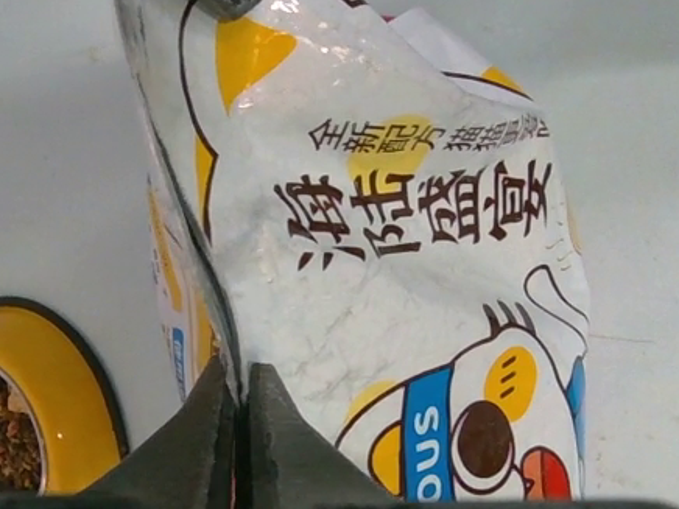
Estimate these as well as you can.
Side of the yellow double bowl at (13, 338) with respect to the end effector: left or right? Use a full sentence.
From the hand's current position, the yellow double bowl is to the left.

